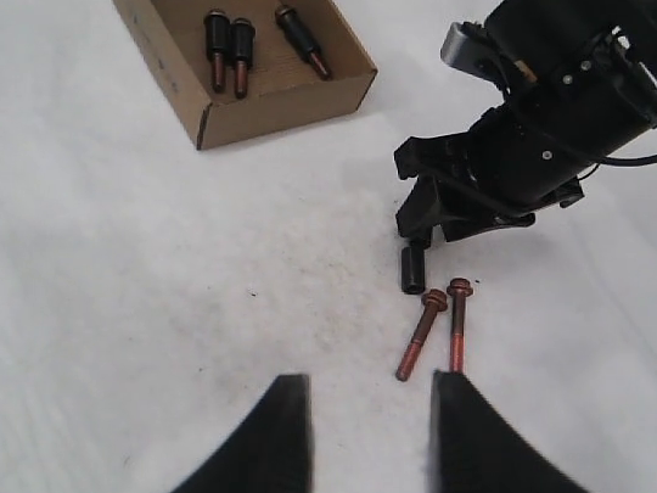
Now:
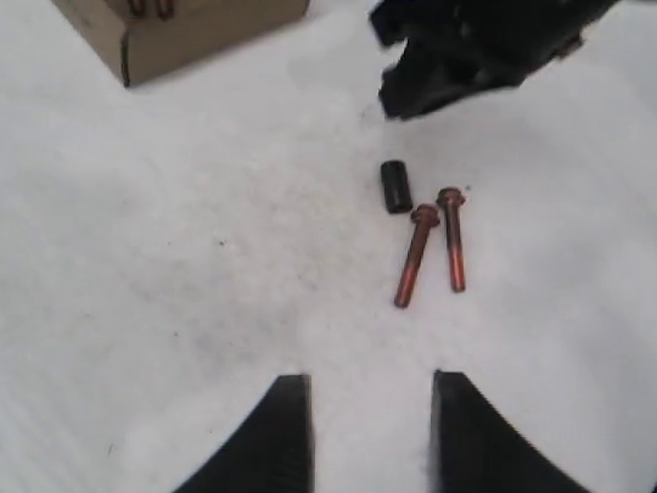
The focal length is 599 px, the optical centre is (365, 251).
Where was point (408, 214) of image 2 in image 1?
[420, 296]
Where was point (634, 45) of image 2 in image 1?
[643, 181]
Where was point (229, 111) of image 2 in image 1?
[279, 182]
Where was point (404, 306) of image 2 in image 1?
[404, 379]
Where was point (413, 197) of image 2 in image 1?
[426, 282]
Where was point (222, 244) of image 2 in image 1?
[253, 295]
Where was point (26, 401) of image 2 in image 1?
[62, 405]
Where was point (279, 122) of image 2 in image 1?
[320, 198]
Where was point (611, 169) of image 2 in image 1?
[609, 287]
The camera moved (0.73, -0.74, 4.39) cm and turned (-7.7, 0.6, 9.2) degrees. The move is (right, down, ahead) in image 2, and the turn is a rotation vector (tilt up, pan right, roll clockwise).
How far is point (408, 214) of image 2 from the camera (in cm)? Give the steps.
In image 1: (420, 296)
Lens distortion: small
Without the rotation = (420, 296) rotated by (7.7, -0.6, -9.2) degrees = (414, 207)
Disparity in y = 207 - 214 = -7 px, too small to triangulate
Depth ≈ 40.6 cm
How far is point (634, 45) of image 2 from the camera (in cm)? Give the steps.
In image 1: (643, 181)
Lens distortion: small
Without the rotation = (643, 181) rotated by (7.7, -0.6, -9.2) degrees = (622, 54)
Disparity in x = 622 - 634 = -12 px
Pixels from centre = 622 - 365 = 257 px
Depth = (focal length · move right - pixels from centre · move ahead) / disparity = (599 · 0.73 - 257 · 4.39) / (-12) = (437.27 - 1128.23) / (-12) = -690.96 / (-12) = 57.6 cm
